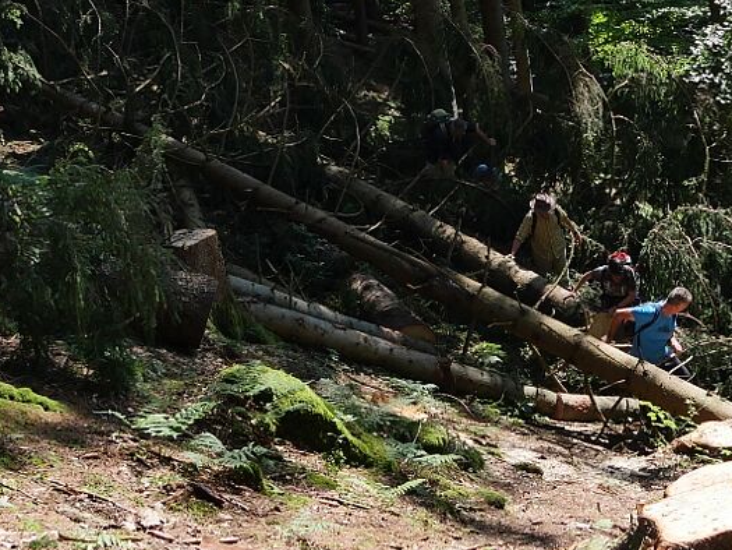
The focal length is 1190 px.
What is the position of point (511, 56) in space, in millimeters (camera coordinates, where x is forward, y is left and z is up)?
(15427, -1894, 2848)

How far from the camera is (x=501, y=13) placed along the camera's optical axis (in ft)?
52.5

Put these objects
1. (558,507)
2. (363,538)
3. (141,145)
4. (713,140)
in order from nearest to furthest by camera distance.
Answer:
(363,538) → (558,507) → (141,145) → (713,140)

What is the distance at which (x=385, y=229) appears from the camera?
12.6 meters

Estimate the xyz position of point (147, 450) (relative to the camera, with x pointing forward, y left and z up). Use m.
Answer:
(6.89, 1.19, -0.97)

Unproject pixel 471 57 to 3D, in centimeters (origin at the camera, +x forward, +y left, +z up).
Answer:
(1425, -128, 260)

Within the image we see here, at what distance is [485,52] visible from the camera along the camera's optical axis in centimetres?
1409

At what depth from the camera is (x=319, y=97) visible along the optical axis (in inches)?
514

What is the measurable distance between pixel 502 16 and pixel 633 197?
4.62 meters

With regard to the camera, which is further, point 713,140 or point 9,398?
point 713,140

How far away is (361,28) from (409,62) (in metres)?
4.50

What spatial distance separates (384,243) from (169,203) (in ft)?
7.05

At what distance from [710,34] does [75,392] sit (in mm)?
7667

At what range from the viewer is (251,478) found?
6844mm

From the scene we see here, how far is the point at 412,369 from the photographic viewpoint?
10.3 meters

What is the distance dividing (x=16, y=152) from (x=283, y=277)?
2.84 metres

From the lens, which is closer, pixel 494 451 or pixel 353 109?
pixel 494 451

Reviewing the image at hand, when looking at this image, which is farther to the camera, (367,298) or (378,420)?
(367,298)

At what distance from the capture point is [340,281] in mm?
11636

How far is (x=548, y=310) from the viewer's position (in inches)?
447

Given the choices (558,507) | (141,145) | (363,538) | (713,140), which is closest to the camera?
(363,538)

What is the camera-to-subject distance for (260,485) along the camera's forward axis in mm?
6834

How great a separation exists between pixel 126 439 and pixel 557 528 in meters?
2.57
